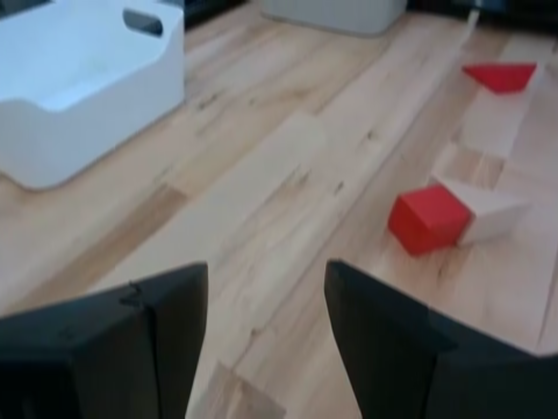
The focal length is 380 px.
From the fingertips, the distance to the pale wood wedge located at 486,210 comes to 18 centimeters.
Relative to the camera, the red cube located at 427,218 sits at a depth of 22 centimeters.
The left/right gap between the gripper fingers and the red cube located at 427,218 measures 10 centimeters to the right.
